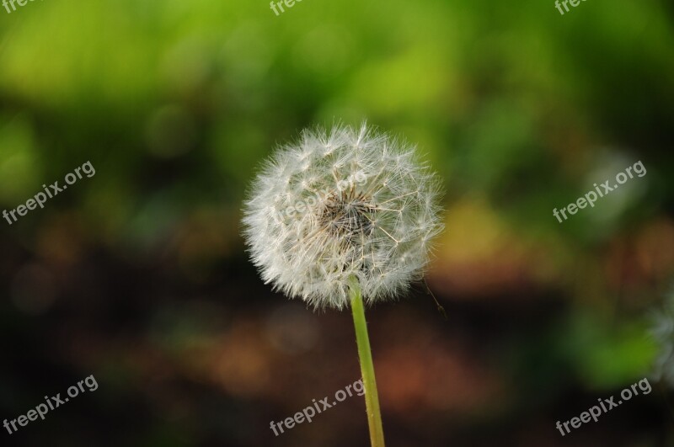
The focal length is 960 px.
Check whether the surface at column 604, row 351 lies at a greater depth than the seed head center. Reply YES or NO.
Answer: YES.
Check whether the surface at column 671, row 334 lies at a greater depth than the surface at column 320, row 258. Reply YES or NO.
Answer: YES.
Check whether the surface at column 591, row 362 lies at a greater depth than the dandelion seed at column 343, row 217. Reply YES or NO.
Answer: YES.
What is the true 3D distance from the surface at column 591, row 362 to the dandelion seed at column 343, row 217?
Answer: Approximately 14.6 centimeters.
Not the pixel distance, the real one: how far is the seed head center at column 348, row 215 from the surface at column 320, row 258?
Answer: Approximately 1.1 centimeters.
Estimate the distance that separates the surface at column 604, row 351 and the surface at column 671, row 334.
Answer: Approximately 7.4 centimeters.
